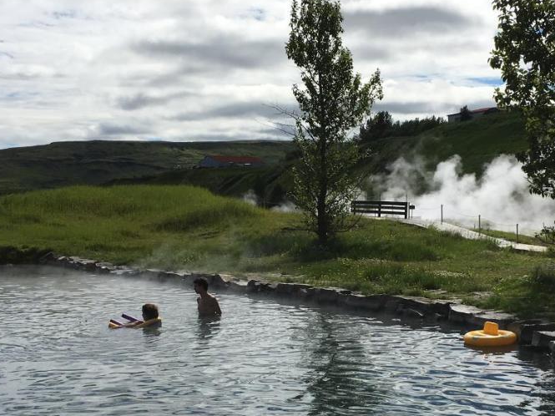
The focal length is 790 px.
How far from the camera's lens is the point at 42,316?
1689 centimetres

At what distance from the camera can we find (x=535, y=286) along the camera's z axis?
1604 centimetres

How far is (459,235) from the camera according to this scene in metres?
28.3

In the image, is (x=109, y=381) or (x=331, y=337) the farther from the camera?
(x=331, y=337)

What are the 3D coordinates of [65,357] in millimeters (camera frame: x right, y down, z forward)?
(-3299, 2345, 12423)

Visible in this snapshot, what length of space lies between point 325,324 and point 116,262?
577 inches

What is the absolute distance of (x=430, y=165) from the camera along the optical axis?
6679 cm

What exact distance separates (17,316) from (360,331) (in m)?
7.59

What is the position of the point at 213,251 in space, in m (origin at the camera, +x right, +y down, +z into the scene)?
(-2.27, 1.54, 28.24)

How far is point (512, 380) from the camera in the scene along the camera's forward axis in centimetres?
1015

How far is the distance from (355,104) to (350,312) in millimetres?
13019

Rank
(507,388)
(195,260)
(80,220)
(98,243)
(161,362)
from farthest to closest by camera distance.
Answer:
(80,220), (98,243), (195,260), (161,362), (507,388)

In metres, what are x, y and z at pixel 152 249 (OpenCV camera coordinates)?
(-4.80, 1.61, 30.75)

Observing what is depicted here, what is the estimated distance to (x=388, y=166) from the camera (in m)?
70.1

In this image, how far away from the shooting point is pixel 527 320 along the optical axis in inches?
504

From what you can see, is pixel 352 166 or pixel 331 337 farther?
pixel 352 166

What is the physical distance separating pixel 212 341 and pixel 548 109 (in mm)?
8520

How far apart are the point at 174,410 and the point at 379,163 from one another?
63768 mm

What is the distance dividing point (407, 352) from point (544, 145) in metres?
6.55

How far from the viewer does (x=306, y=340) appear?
1332cm

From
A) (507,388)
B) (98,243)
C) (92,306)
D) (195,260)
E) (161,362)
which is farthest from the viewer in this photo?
(98,243)

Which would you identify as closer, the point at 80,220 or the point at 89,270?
the point at 89,270

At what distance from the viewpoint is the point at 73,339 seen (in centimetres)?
1405
